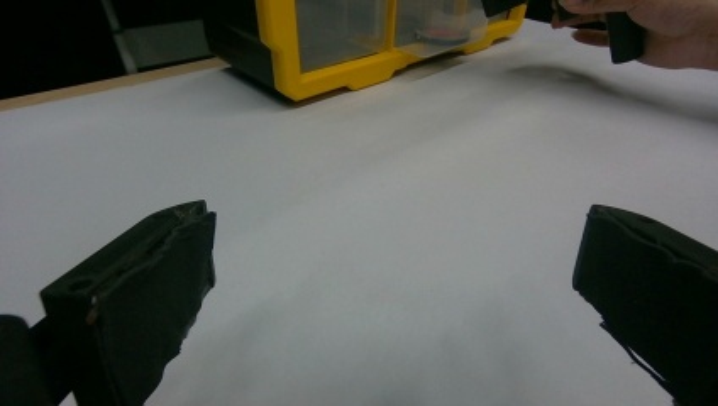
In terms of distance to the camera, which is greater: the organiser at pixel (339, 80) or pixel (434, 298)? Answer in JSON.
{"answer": "organiser at pixel (339, 80)"}
